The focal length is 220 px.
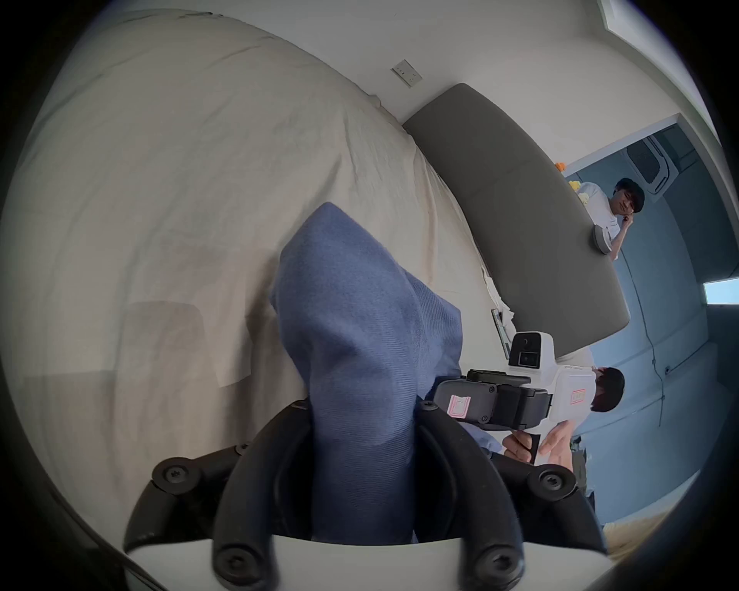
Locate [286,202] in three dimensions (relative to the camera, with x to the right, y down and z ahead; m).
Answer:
(-0.072, -0.082, 0.170)

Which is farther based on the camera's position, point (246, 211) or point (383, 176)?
point (383, 176)

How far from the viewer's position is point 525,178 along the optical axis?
0.66m

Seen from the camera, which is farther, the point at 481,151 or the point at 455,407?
the point at 481,151

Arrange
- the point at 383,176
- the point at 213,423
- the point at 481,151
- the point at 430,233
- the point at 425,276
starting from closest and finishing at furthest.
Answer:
the point at 213,423 → the point at 425,276 → the point at 383,176 → the point at 430,233 → the point at 481,151

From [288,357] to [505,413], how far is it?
0.561 feet

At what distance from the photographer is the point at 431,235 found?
41.8cm

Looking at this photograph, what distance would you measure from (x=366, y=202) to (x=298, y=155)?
0.355 ft

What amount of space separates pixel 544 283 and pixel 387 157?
2.242ft

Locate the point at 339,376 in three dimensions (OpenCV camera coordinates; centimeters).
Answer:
(-1.3, 3.3, 8.7)

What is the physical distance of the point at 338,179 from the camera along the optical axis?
24.5 centimetres

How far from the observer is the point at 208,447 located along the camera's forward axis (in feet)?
0.23

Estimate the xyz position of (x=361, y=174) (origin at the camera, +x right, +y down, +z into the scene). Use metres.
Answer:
(-0.013, -0.184, 0.298)

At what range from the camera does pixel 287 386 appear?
0.12m

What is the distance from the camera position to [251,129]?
0.16 m

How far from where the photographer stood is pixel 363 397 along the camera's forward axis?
0.08m

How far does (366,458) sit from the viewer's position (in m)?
0.07

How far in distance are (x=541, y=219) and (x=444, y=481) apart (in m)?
0.92

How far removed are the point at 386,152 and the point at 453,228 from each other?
30.1 cm

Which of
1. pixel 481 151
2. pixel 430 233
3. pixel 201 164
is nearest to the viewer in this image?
pixel 201 164

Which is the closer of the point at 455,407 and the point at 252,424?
the point at 252,424

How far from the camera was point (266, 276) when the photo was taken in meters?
0.13

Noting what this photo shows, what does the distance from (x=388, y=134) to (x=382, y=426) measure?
2.558 feet
